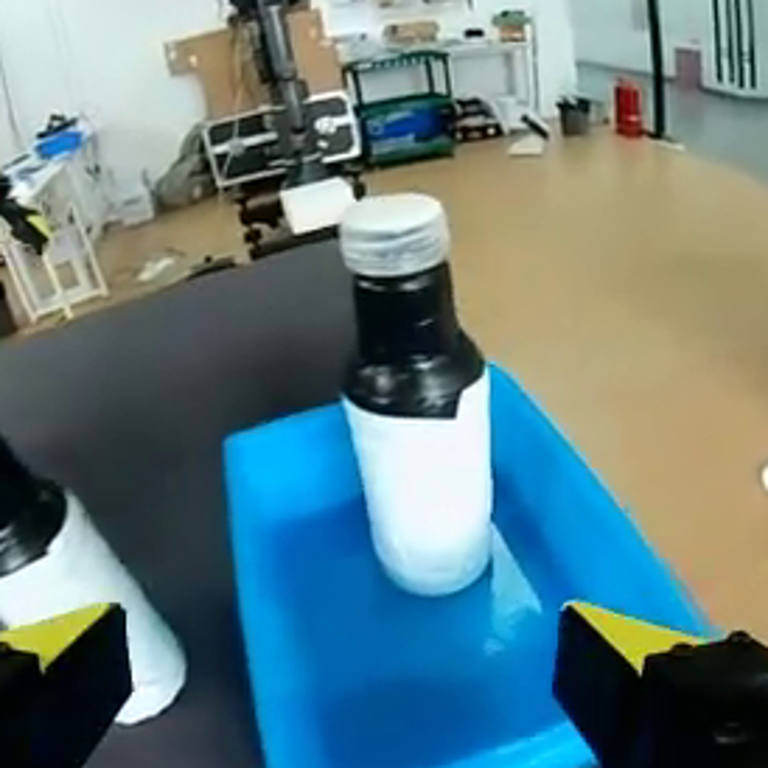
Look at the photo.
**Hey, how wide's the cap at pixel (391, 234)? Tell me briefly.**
Approximately 3.9cm.

